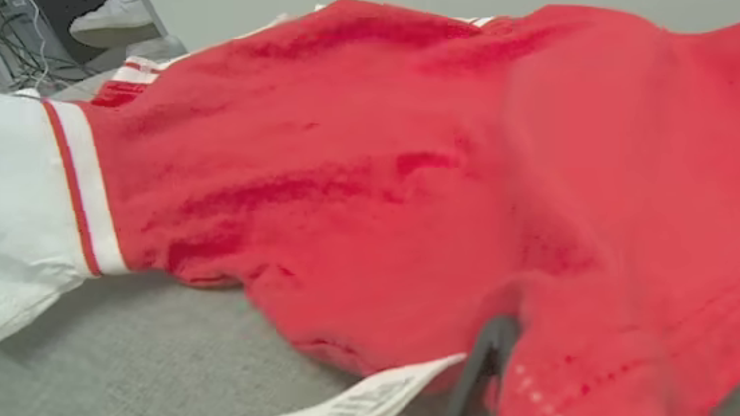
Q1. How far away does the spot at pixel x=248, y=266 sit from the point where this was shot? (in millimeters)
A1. 263 millimeters

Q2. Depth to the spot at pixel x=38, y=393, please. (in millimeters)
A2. 262 millimeters

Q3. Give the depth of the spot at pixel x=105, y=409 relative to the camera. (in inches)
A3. 9.4 inches

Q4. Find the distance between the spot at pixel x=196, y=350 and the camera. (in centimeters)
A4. 24.4 centimeters

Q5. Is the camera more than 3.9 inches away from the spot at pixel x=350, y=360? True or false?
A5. true

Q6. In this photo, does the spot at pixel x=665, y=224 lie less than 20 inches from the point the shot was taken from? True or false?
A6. true

